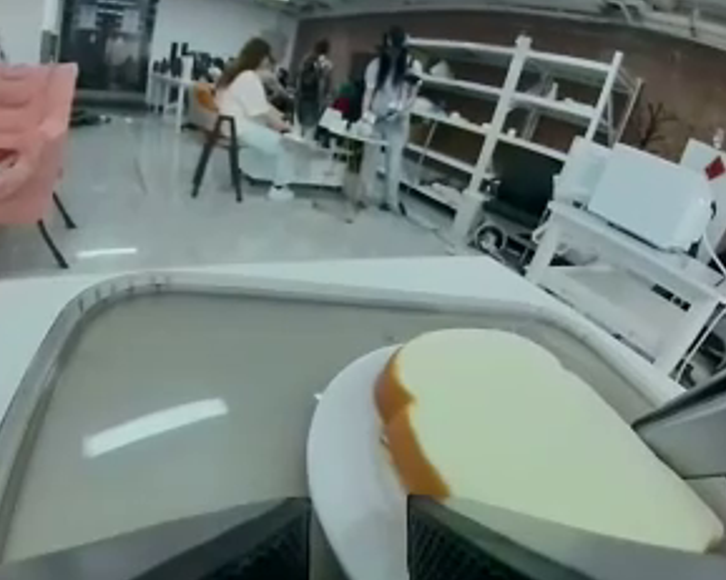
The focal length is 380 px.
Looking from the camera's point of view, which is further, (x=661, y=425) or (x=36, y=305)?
(x=36, y=305)

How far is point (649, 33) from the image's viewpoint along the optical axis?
2.71 meters

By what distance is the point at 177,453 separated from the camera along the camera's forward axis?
122 mm

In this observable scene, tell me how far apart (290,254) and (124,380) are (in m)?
2.11

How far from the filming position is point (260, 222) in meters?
2.56

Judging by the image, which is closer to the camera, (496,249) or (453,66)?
(496,249)

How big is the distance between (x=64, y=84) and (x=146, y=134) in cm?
327.7

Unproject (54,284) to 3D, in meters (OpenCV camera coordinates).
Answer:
(-0.180, -0.004, 0.187)

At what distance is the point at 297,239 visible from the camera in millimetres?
2449

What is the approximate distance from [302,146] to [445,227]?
1.59 metres

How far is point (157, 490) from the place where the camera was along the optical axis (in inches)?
4.22

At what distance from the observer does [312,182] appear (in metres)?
3.54

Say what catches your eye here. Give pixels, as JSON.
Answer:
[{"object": "bread", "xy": [543, 448]}]

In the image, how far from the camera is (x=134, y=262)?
1.68m

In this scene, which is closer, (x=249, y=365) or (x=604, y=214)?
(x=249, y=365)

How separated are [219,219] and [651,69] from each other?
396.1 centimetres

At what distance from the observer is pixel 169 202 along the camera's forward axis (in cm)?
246.8

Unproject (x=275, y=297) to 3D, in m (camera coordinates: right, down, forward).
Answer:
(-0.055, 0.005, 0.233)
